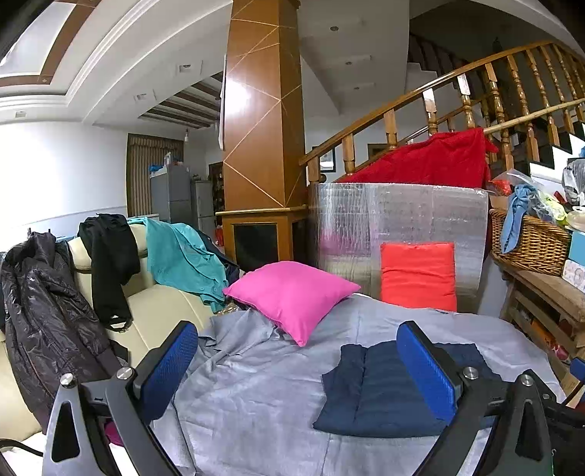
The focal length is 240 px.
> I'd like to know how much farther pixel (384, 232) is than pixel (356, 385) from where the camera is. (in centimeters)
~72.2 cm
> For this image, determine the depth of pixel (268, 96). (in centimeters)
~110.7 cm
> which one is more distant pixel (410, 77) or pixel (425, 98)
Pixel (410, 77)
> Report the depth value at pixel (116, 123). (in centimeters)
~301.0 cm
> Report the depth value at pixel (244, 91). (in centimeters)
~115.0 cm
